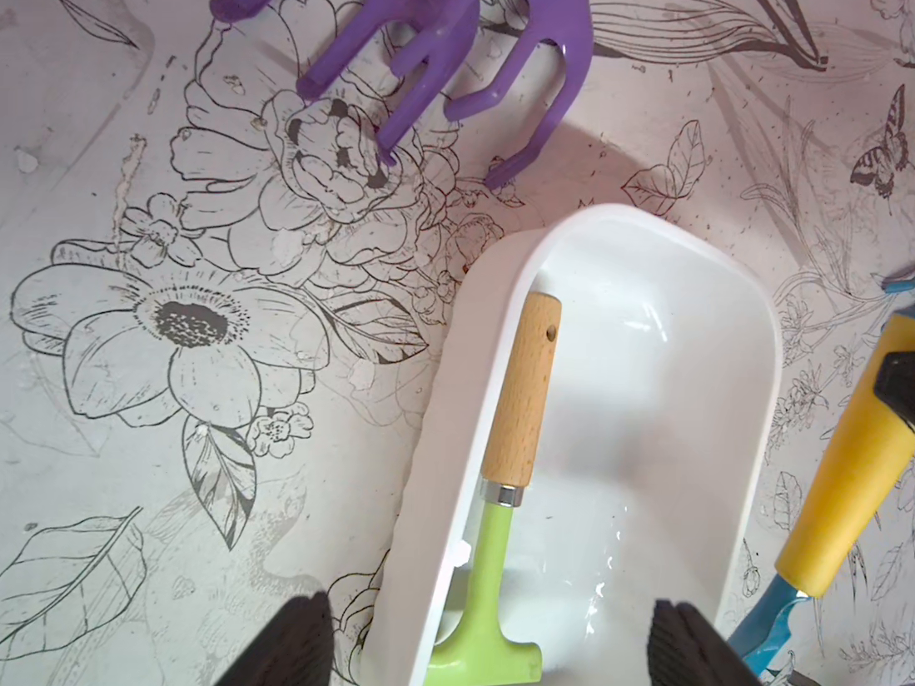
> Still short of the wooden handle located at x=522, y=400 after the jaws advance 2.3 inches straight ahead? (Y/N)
Y
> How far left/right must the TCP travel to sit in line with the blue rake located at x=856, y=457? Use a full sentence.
The left-right offset of the blue rake located at x=856, y=457 with respect to the end effector is 4.6 inches to the right.
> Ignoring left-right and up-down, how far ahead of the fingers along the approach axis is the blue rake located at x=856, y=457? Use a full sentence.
The approach-axis offset between the TCP and the blue rake located at x=856, y=457 is 3.1 inches.
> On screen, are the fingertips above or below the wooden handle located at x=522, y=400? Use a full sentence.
The fingertips appear below the wooden handle located at x=522, y=400 in the picture.
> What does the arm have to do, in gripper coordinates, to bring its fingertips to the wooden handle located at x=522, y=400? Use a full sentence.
In the gripper's frame, the offset from the fingertips to the wooden handle located at x=522, y=400 is 0.5 inches to the right, 2.1 inches down and 5.5 inches forward.
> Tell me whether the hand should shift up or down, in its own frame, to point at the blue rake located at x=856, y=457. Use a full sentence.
In gripper coordinates, pointing straight at the blue rake located at x=856, y=457 requires the gripper to move down.
